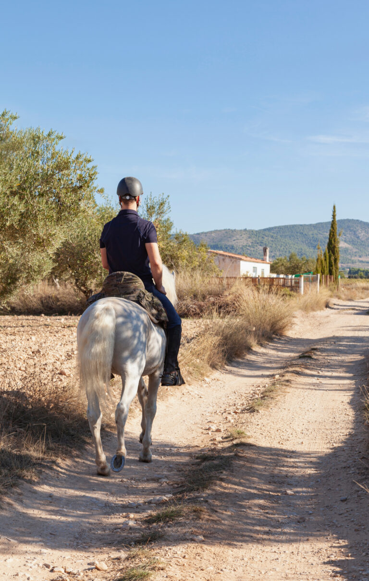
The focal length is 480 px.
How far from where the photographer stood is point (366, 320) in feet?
79.5

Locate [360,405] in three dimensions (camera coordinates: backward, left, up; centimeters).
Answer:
(-796, -294, -193)

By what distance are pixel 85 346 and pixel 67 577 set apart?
1.90 meters

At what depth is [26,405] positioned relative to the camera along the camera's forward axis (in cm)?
585

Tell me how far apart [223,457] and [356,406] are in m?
3.55

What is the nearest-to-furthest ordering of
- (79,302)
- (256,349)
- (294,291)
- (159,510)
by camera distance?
(159,510), (256,349), (79,302), (294,291)

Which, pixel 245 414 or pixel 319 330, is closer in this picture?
pixel 245 414

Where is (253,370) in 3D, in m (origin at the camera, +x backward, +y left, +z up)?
(-12.18, -1.77, -2.05)

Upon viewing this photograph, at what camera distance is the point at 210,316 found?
15359 mm

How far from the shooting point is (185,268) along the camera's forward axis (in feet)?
84.0

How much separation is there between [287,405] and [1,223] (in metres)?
5.94

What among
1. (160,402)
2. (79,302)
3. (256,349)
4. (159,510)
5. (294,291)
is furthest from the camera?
(294,291)

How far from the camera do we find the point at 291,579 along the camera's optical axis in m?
3.01

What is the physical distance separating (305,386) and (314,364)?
2607mm

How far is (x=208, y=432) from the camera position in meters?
6.99

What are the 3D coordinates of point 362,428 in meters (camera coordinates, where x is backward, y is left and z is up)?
(-6.66, -2.50, -1.93)

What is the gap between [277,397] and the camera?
8.61 m

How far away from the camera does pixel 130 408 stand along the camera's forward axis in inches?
303

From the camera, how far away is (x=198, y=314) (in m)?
18.3

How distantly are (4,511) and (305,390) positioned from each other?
6685 mm

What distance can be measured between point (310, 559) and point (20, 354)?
6.04m

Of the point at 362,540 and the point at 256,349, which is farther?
the point at 256,349

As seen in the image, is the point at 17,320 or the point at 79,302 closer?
the point at 17,320
